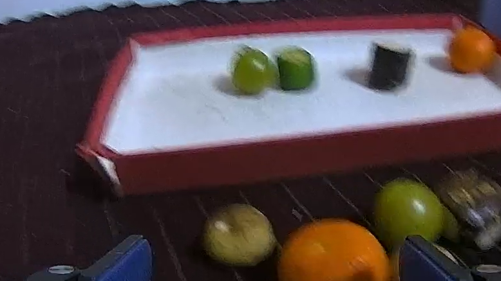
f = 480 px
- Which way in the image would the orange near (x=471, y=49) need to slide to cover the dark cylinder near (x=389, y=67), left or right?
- left
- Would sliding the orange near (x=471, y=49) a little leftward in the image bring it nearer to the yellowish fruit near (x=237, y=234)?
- yes
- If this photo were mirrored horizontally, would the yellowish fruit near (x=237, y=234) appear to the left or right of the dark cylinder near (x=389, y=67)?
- right
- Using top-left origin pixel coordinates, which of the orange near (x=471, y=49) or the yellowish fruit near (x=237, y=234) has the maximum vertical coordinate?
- the yellowish fruit
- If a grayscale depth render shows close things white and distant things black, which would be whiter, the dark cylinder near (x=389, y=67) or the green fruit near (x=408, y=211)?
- the green fruit
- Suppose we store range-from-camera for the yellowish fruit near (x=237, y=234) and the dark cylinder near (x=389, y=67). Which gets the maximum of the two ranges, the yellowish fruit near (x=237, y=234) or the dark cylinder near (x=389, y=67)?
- the dark cylinder
